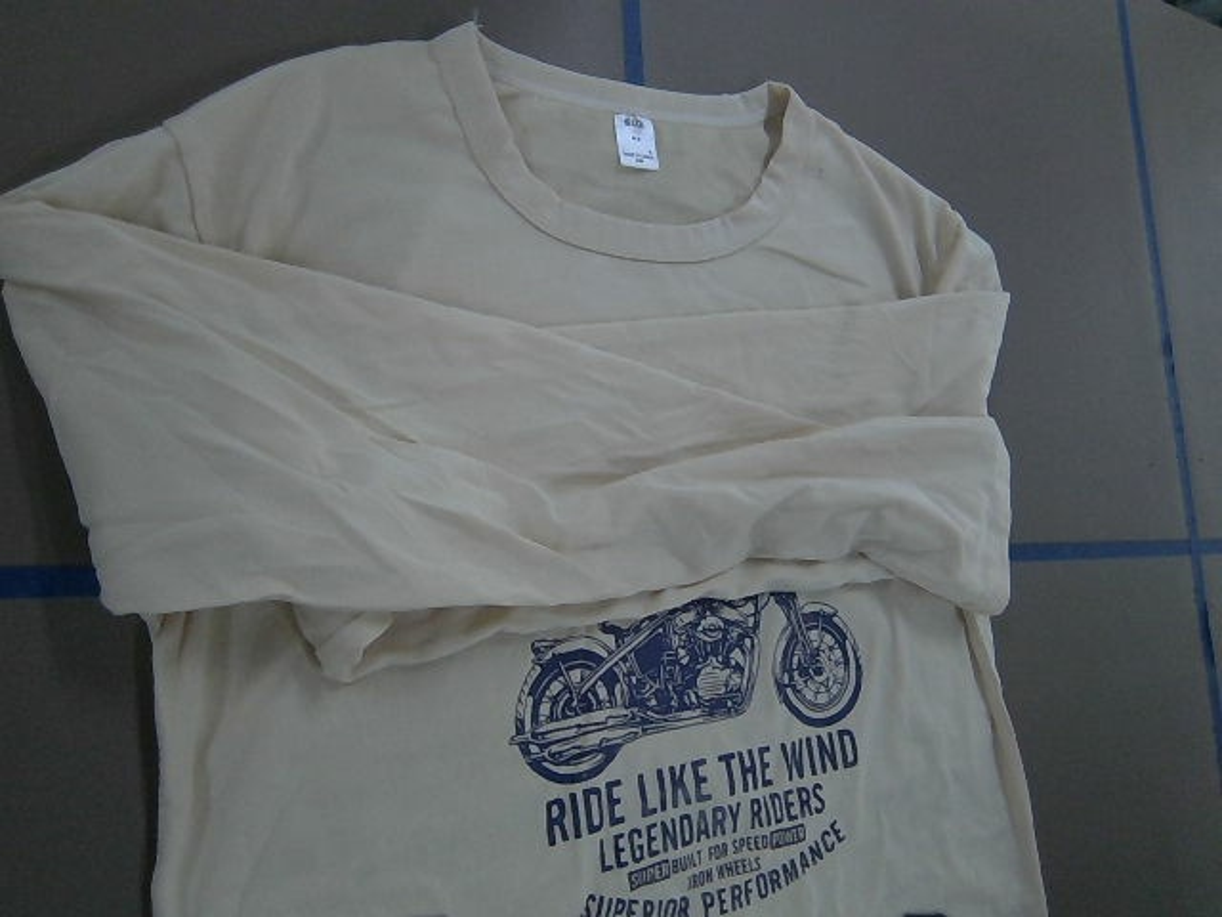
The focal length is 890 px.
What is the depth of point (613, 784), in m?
0.35
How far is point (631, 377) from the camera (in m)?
0.38
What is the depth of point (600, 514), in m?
0.35
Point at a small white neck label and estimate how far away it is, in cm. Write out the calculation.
Position in the image: (634, 132)
Edge pixels: (632, 116), (639, 167)
Apparent size = sqrt((639 - 632)**2 + (167 - 116)**2) = 51 px
True size ~ 2.5 cm
Distance from the camera = focal length * true size / apparent size = 890 * 2.5 / 51 = 43.6 cm
